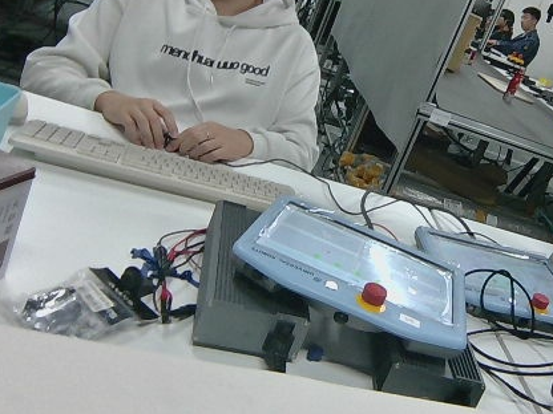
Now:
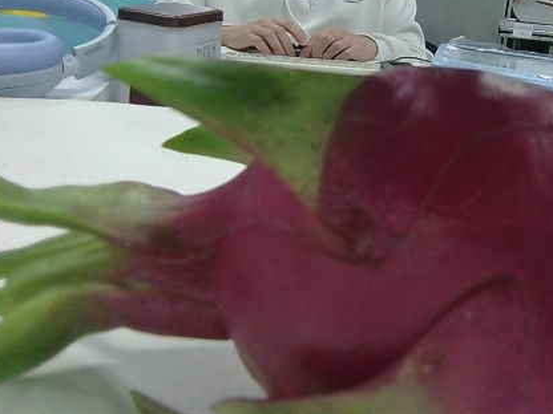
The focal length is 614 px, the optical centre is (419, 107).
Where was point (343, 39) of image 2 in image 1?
[215, 138]
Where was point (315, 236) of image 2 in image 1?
out of view
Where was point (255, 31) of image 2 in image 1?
[131, 112]
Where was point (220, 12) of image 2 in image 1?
[30, 173]
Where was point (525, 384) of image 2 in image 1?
out of view
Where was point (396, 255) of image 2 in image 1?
out of view
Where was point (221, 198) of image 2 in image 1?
out of view
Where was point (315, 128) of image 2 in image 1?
out of view
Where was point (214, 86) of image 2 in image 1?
out of view
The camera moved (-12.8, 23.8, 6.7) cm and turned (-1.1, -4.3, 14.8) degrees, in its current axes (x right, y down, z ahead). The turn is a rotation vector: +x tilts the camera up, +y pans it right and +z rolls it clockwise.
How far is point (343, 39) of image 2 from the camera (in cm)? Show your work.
In image 1: (215, 138)
Lens distortion: small
Without the rotation = (215, 138) rotated by (1.1, 4.3, -14.8) degrees = (278, 170)
Shift in y = 170 - 39 = 131 px
Pixels from centre = 170 - 107 = 63 px
Depth = (focal length * move down - pixels from centre * move ahead) / shift = (614 * 23.8 - 63 * 6.7) / 131 = (14613.2 - 422.1) / 131 = 14191.1 / 131 = 108.3 cm
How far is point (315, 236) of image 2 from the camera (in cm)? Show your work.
In image 1: out of view, so can't triangulate
Depth by eye ~ 11.6 cm
